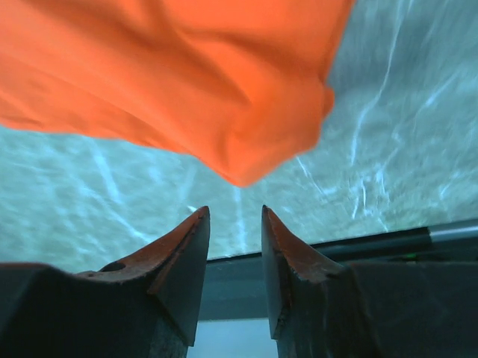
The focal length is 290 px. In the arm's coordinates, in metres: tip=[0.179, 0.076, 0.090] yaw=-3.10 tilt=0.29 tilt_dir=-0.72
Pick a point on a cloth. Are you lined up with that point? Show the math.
Cloth: pixel (216, 81)
Where the gripper would land: (261, 136)
Gap right in the picture: about -0.032 m
Gap up in the picture: about 0.035 m
Picture right, in the arm's axes = (cos(yaw), sin(yaw)) = (cos(-3.10), sin(-3.10)) = (-0.999, -0.042)
Picture up, in the arm's axes = (-sin(yaw), cos(yaw)) = (0.042, -0.999)
Move = gap right * picture right + gap up * picture up = -0.032 * (-0.999, -0.042) + 0.035 * (0.042, -0.999) = (0.033, -0.034) m
New position = tip + move = (0.179, 0.076) + (0.033, -0.034) = (0.212, 0.042) m
Length of the move = sqrt(0.033^2 + (-0.034)^2) = 0.047 m
Lined up (within 0.02 m)? 0.047 >= 0.02, so no
